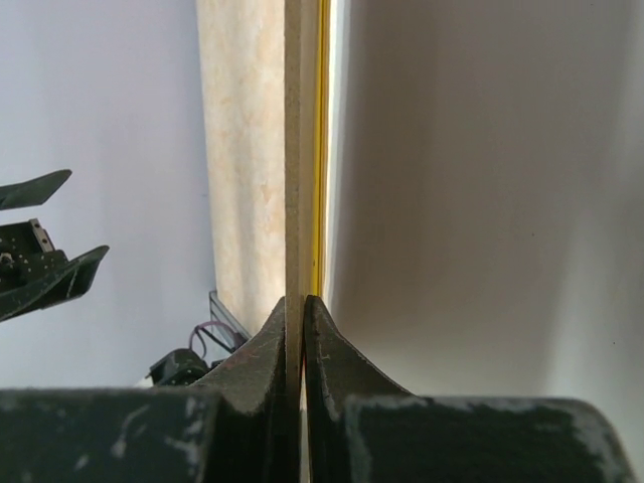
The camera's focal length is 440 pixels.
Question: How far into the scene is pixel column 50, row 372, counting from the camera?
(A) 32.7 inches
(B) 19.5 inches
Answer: (A) 32.7 inches

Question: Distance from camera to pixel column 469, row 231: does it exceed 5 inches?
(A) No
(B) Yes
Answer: (B) Yes

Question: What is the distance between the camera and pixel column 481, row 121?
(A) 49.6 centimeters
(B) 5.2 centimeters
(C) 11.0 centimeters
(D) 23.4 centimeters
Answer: (D) 23.4 centimeters

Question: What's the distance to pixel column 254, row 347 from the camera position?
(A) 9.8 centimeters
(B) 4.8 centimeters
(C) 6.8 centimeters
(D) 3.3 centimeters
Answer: (A) 9.8 centimeters

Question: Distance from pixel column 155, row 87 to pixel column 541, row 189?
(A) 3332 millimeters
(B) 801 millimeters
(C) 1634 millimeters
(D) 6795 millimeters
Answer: (B) 801 millimeters

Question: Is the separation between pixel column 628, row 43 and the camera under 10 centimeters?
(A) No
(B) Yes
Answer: (A) No

